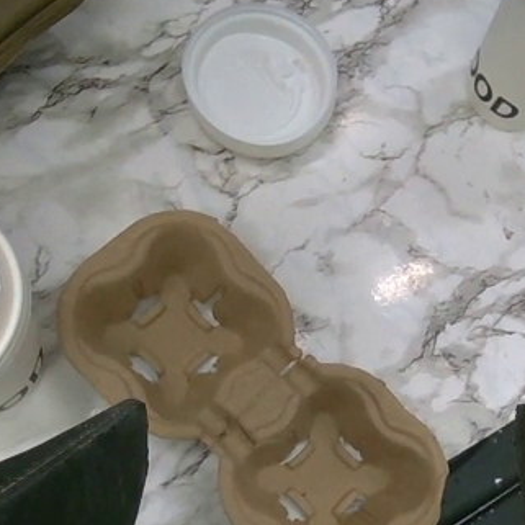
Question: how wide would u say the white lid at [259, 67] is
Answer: 9.1 cm

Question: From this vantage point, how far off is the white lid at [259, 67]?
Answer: 39.4 cm

